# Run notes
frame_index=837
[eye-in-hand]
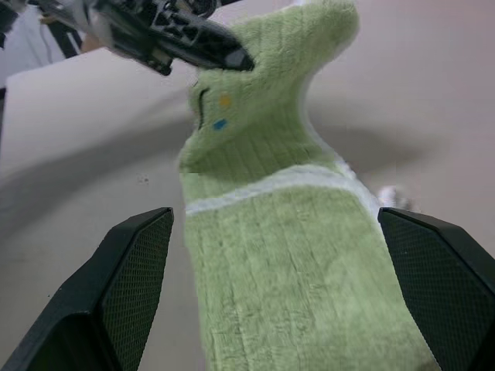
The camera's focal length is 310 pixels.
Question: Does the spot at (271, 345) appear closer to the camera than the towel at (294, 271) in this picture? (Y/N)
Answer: Y

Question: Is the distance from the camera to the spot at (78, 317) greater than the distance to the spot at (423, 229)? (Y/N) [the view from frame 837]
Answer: N

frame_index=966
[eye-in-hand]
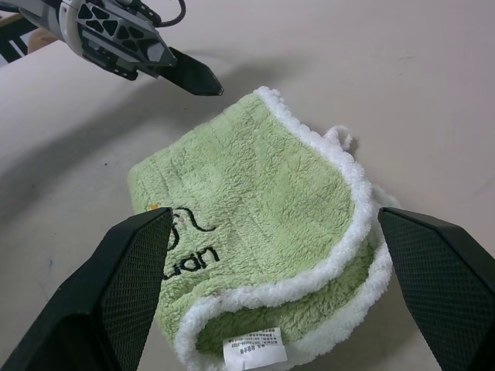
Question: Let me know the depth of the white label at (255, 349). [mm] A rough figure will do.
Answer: 123 millimeters

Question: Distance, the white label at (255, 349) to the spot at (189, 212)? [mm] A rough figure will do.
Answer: 84 millimeters

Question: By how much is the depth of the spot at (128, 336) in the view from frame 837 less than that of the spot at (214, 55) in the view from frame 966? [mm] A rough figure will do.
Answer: 289 millimeters

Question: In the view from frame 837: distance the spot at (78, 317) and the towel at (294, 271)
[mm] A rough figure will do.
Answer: 127 millimeters

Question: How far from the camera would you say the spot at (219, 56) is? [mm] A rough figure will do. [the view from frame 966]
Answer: 351 millimeters

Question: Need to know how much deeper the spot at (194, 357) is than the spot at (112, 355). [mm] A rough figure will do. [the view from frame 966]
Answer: 62 millimeters

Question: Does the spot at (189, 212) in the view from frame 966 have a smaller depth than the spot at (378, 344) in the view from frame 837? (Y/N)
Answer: N

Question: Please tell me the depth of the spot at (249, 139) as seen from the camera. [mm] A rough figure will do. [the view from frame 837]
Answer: 248 millimeters

